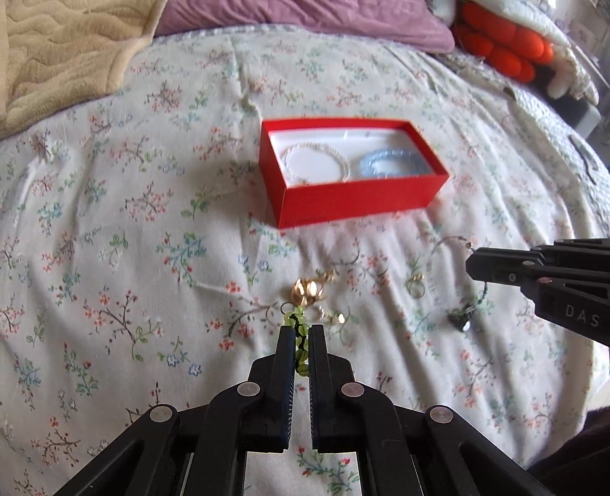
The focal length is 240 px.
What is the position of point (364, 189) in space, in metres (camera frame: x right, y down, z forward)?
(0.052, -0.059, 0.240)

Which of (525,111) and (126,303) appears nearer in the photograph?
(126,303)

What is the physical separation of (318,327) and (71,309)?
0.231 meters

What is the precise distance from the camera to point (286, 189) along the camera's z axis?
0.212 meters

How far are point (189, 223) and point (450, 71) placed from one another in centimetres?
68.8

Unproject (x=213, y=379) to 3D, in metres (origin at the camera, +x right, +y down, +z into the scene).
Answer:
(-0.067, 0.089, 0.181)

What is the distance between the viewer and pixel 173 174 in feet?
0.877

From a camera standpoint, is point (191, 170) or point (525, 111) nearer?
point (191, 170)

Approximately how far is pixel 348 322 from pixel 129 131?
0.361 meters

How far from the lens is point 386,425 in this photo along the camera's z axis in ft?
0.201

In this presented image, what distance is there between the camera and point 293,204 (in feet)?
0.757

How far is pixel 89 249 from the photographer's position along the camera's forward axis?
0.217 m

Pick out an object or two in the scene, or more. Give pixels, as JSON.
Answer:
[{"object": "thin gold ring", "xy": [415, 287]}, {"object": "green bead bracelet", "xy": [299, 336]}]

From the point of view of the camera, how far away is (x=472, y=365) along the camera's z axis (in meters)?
0.212

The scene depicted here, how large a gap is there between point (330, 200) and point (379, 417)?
19.9 cm

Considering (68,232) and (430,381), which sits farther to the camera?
(68,232)

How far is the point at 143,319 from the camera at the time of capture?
0.194 metres

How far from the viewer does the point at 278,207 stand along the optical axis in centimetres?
24.4
